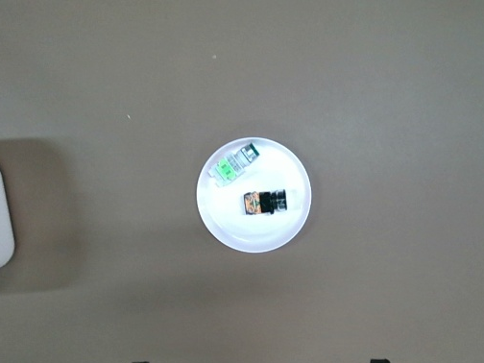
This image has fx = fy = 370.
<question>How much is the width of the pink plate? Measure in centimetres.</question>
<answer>18.6 centimetres</answer>
